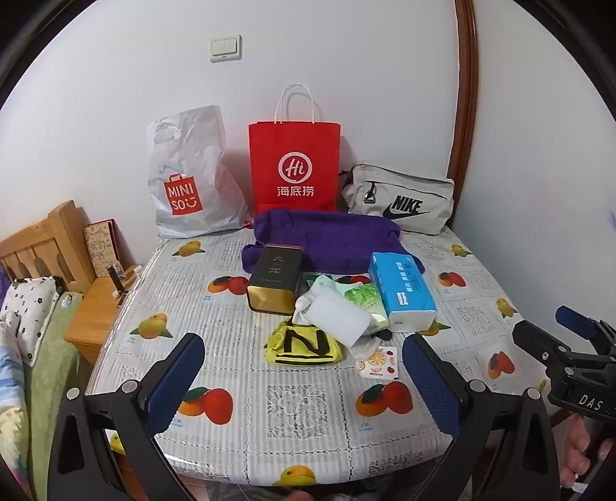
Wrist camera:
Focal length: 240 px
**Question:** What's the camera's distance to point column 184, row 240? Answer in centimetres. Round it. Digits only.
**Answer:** 57

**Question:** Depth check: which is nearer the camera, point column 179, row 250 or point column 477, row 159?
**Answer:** point column 179, row 250

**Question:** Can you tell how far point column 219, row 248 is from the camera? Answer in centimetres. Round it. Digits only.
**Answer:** 54

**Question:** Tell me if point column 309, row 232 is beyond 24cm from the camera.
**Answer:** yes

